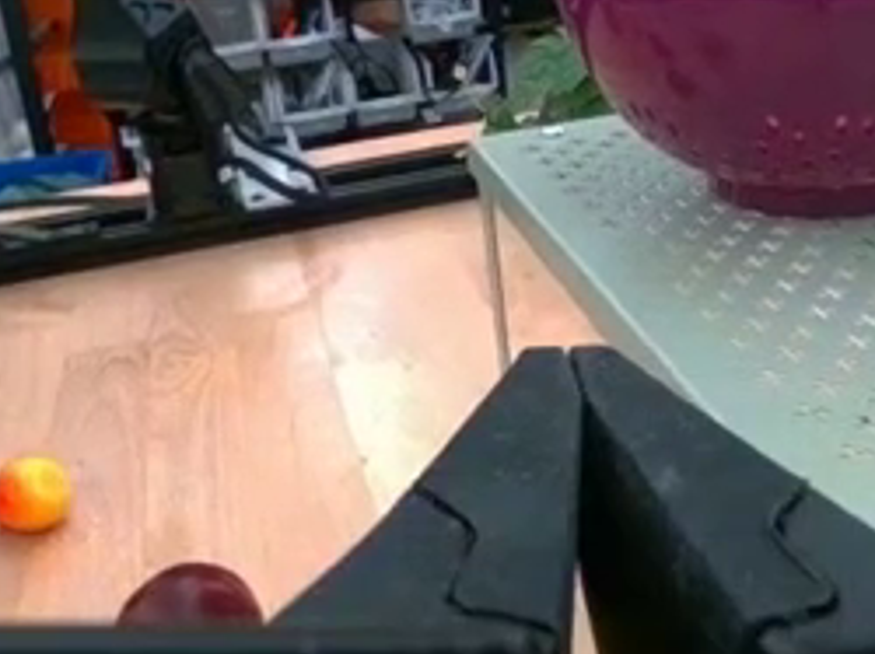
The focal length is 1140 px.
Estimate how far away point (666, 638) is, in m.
0.073
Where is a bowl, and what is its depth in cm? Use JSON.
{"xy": [824, 40], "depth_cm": 25.3}
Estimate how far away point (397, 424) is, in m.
0.528
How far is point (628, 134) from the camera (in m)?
0.403
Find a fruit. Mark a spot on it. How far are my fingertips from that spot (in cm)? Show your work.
Where the fingertips would meet: at (564, 395), depth ≈ 10.9 cm
Fruit: at (194, 592), depth ≈ 36.1 cm
Ahead = object depth - fingertip depth = 36.1 - 10.9 = 25.2 cm
Right of the fingertips ≈ -9.3 cm
Down from the fingertips ≈ 10.6 cm
Straight-line distance = √(ahead² + right² + down²) = √(25.2² + (-9.3)² + 10.6²) = 28.9 cm
